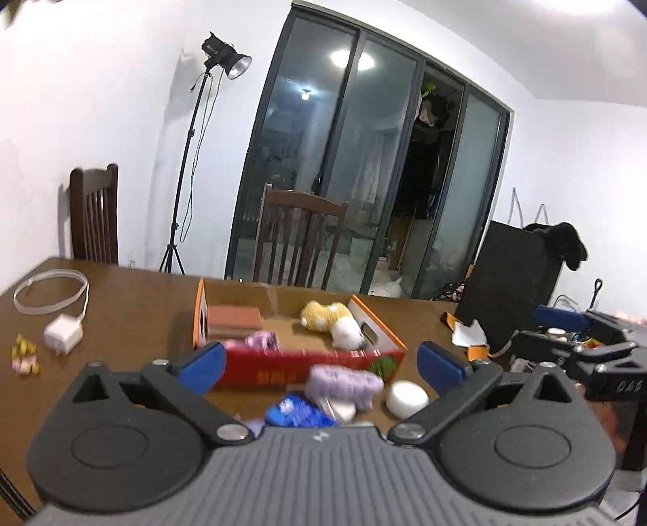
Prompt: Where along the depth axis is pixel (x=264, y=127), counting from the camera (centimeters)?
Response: Somewhere near 190.7 cm.

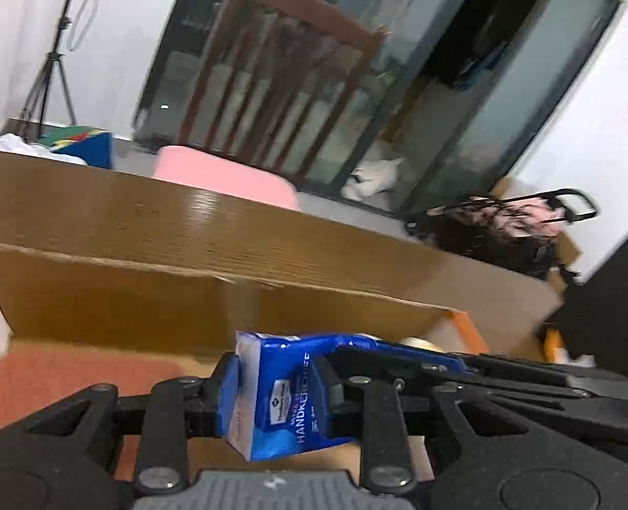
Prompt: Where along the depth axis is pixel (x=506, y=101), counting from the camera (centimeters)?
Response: Somewhere near 208.8 cm.

